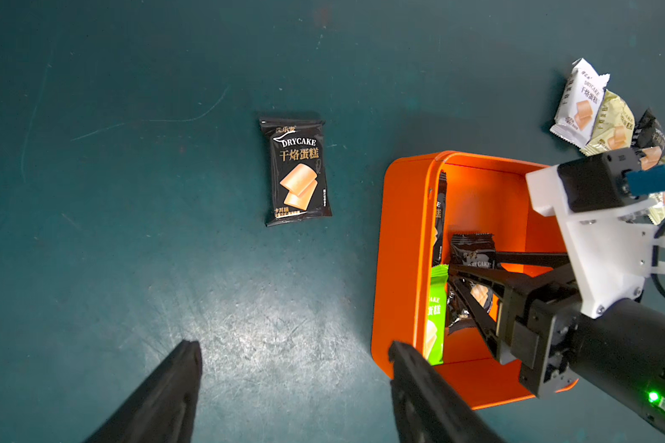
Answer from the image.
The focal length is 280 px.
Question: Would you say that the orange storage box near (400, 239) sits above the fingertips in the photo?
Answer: Yes.

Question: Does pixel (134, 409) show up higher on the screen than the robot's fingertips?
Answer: No.

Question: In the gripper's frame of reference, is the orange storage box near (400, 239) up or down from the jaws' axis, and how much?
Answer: Down 38 millimeters.

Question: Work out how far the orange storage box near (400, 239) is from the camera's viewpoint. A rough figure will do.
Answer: Approx. 224 millimeters.

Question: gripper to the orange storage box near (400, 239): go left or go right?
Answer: Right.

